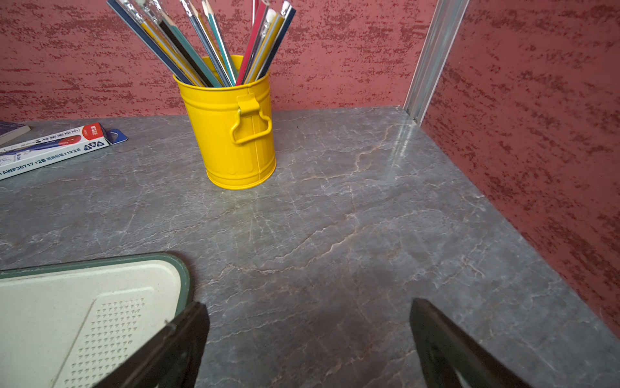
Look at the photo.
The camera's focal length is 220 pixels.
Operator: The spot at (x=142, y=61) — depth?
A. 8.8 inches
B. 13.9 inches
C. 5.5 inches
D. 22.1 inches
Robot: B
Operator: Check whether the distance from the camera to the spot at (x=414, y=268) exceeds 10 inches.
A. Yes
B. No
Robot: B
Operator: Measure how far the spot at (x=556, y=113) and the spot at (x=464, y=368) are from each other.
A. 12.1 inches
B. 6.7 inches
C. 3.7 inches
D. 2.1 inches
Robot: A
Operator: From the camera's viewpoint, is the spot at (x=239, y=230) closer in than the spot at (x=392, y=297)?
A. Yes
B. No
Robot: B
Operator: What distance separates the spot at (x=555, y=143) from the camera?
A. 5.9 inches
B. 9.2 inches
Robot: B
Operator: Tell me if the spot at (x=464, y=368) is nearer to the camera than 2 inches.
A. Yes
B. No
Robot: B
